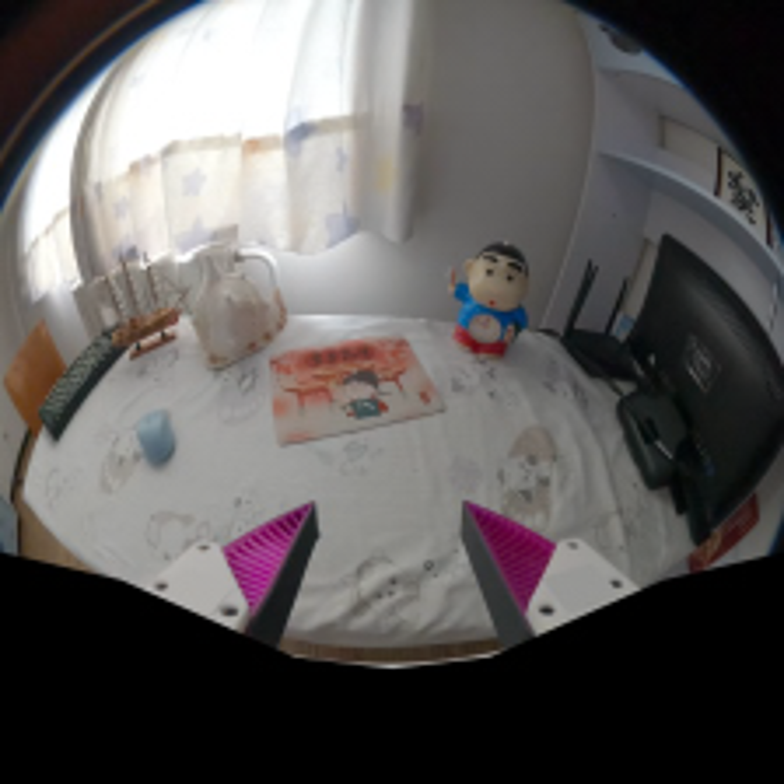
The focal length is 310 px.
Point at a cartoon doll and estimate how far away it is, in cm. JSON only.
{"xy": [491, 302], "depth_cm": 48.5}
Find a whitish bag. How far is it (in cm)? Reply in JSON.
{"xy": [236, 309], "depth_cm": 45.6}
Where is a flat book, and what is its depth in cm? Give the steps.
Location: (351, 383)
Endpoints: (276, 400), (423, 371)
Span in pixels = sqrt((423 - 276)^2 + (400 - 371)^2) = 150 px
True span: about 25.5 cm
Distance = focal length * true span / span in pixels = 310 * 25.5 / 150 = 52.7 cm
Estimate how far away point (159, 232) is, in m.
0.585
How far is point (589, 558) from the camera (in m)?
0.080
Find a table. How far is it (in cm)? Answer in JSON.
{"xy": [561, 474], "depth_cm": 41.1}
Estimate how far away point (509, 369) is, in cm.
56.7
